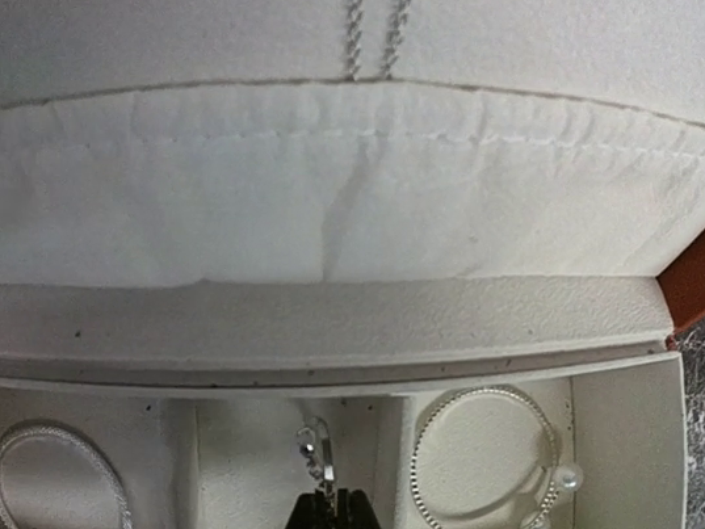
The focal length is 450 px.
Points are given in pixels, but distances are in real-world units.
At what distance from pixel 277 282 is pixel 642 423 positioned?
11.7cm

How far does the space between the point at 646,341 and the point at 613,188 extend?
5.7cm

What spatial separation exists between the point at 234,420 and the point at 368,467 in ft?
0.15

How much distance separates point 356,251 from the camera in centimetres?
8.6

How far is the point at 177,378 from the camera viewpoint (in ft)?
0.29

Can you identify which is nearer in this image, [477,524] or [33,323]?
[33,323]

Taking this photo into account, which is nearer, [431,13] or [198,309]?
[431,13]

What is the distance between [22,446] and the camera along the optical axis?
0.12 meters

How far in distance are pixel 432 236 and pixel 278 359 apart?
4.0cm

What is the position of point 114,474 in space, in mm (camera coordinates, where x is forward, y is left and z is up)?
(124, 78, -70)

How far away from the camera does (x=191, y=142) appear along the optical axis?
0.193 ft

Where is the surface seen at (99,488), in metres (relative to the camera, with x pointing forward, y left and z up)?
(0.122, 0.084, -0.076)

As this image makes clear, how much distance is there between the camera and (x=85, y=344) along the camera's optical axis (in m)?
0.09

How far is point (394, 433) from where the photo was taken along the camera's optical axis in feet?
0.40

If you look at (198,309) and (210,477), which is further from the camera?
(210,477)

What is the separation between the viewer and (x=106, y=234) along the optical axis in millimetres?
73

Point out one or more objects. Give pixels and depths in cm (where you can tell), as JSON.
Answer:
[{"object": "box", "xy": [307, 335], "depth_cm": 9.4}, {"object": "earring", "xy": [320, 450]}]

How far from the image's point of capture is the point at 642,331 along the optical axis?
10.4 centimetres
